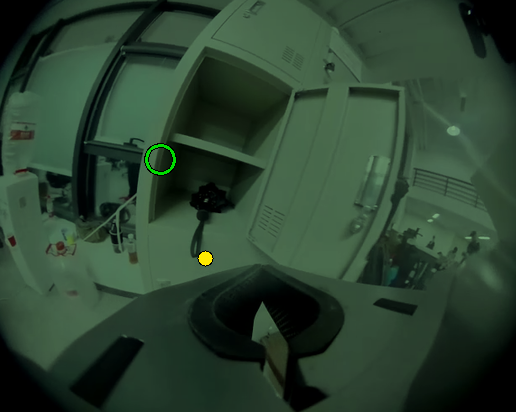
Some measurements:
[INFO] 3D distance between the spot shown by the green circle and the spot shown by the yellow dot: 27.0 centimetres
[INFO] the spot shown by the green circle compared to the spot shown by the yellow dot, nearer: the spot shown by the green circle
